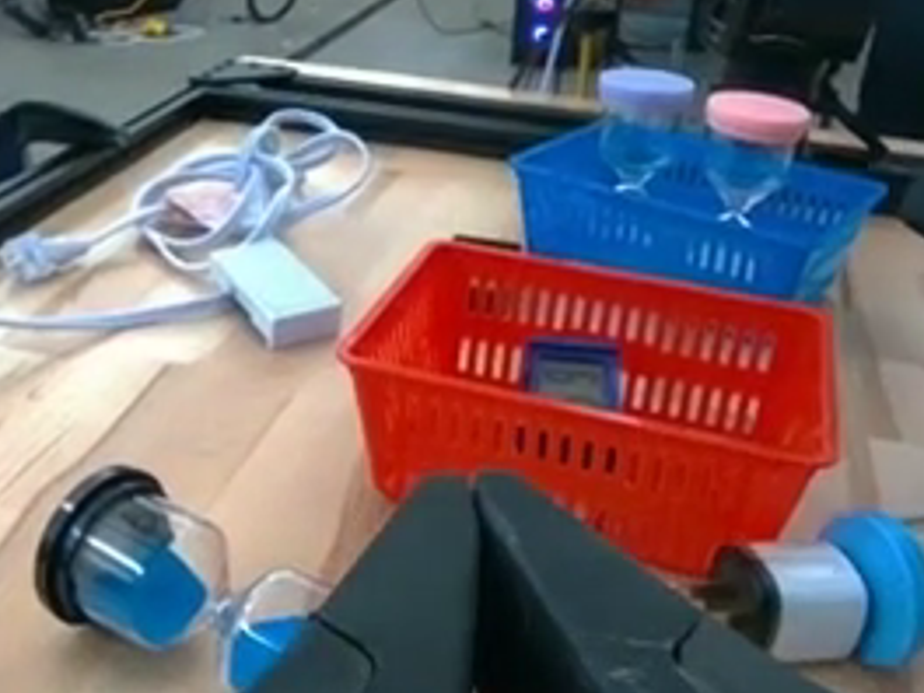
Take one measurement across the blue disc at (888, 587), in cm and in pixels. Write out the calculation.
Physical size: about 4.2 cm
Endpoints: (868, 513), (908, 662)
Size in pixels = sqrt((908 - 868)^2 + (662 - 513)^2) = 154 px
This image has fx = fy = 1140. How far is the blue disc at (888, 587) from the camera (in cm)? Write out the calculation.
Depth = focal length * physical size / size in pixels = 1140 * 4.2 / 154 = 31.1 cm
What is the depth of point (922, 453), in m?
0.435
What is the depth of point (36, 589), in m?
0.307
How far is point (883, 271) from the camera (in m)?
0.596
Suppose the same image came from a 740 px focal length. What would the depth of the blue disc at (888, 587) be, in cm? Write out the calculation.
Depth = focal length * physical size / size in pixels = 740 * 4.2 / 154 = 20.2 cm
